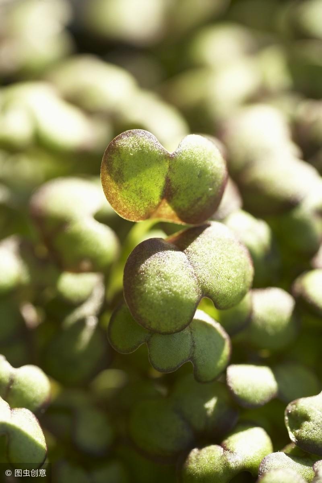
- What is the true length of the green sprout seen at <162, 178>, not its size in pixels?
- approximately 0.5 in
